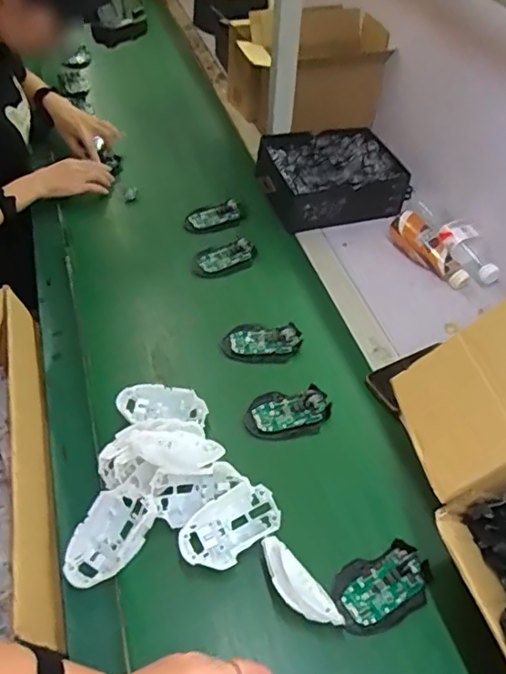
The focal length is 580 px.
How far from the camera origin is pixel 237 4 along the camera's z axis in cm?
156.0

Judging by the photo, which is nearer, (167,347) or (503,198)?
(167,347)

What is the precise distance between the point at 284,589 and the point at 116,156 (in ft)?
2.934

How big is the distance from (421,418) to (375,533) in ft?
0.638

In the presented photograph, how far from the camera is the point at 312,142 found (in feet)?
3.603

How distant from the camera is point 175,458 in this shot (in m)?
0.634

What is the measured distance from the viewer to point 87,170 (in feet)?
3.516

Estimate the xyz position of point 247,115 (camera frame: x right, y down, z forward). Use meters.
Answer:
(-0.013, -0.492, 1.287)

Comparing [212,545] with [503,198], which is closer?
[212,545]

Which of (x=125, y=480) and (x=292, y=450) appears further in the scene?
(x=292, y=450)

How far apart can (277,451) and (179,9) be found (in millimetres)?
1382

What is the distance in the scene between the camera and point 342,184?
1013mm

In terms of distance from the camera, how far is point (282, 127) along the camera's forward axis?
1094 millimetres

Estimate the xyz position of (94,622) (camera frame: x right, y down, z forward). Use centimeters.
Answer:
(-16.2, 29.2, 58.6)

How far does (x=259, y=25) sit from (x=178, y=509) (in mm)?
959

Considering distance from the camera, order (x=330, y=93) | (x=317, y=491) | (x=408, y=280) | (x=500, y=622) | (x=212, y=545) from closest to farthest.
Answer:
(x=500, y=622) → (x=212, y=545) → (x=317, y=491) → (x=408, y=280) → (x=330, y=93)

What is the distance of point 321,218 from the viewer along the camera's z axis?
3.356 ft

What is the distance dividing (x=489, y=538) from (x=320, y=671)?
20.8cm

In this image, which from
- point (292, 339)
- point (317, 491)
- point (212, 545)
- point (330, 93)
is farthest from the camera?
point (330, 93)

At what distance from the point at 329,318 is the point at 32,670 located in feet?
2.027

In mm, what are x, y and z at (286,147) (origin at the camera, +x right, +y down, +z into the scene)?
(62, -350, 1074)

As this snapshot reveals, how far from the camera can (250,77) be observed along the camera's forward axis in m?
1.203

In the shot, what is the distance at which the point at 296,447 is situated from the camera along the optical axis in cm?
76.1
